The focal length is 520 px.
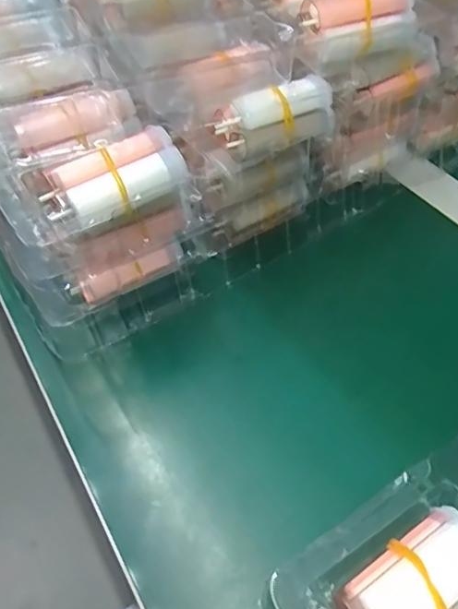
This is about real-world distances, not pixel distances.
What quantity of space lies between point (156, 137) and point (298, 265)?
13.6 centimetres

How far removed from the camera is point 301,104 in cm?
28.3

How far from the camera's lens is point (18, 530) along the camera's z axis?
3.676 feet

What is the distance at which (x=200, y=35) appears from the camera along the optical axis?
12.90 inches

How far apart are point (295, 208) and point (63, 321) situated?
0.17 m

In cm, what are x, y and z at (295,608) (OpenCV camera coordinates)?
(2.7, 12.2, 21.3)

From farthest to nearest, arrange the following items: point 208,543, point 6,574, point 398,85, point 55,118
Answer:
point 6,574, point 398,85, point 55,118, point 208,543

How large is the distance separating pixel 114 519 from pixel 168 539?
0.093 ft

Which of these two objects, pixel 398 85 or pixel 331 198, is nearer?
pixel 398 85

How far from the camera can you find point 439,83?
0.36 meters

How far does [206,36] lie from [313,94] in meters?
0.10

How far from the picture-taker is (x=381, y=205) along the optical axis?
0.37 m

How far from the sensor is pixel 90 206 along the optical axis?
24.7cm

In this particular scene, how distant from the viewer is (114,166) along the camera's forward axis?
24.8 centimetres

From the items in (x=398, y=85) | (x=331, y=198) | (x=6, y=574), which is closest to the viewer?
(x=398, y=85)

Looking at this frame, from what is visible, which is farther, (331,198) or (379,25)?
(331,198)

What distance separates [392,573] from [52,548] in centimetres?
108.6

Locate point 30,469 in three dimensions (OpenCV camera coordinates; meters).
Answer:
(-0.413, 0.343, 1.128)

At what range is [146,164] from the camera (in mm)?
255

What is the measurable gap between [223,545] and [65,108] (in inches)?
9.15

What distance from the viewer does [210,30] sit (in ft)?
1.08

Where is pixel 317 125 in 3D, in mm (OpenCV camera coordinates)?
(53, -108, 303)

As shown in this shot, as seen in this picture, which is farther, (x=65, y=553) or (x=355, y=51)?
(x=65, y=553)
